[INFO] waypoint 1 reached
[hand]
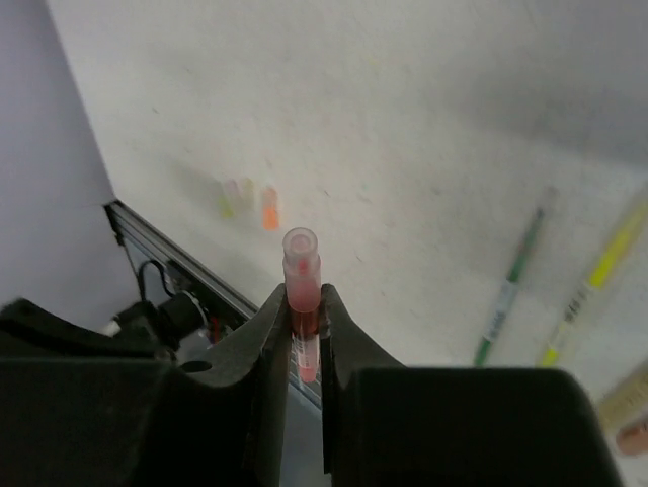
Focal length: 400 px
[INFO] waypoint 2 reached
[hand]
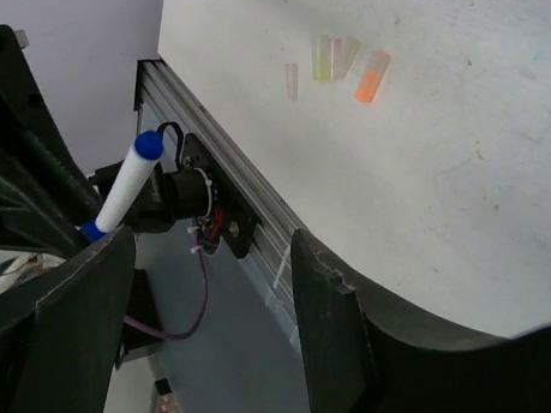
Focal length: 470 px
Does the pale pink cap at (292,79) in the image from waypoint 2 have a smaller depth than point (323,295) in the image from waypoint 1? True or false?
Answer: False
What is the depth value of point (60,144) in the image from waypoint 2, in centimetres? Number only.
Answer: 22.1
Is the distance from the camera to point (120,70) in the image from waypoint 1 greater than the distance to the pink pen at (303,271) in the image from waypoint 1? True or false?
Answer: True
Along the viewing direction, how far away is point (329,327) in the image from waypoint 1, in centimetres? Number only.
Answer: 10.1
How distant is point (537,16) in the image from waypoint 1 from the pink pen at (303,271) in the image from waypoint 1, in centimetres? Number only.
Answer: 14.8
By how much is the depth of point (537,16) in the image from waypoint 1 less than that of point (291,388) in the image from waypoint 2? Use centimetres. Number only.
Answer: 36.3
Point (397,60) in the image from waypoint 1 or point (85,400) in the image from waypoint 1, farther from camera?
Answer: point (397,60) in the image from waypoint 1
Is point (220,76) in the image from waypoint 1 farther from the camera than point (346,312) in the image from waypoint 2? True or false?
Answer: True
